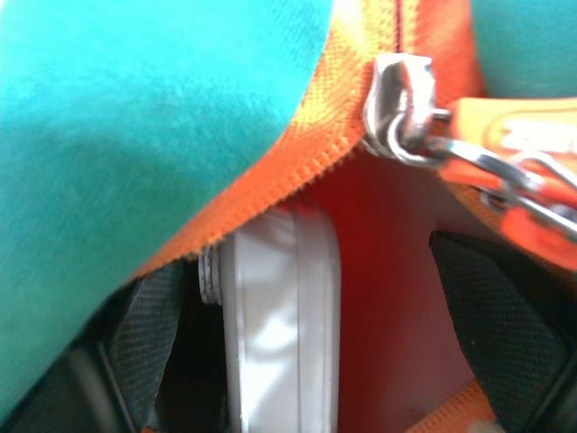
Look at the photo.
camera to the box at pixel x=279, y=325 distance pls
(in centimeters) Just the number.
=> 7.3
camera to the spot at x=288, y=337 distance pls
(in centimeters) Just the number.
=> 7.4
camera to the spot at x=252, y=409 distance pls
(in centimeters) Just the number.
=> 7.6
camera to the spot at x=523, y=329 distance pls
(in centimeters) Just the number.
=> 6.3
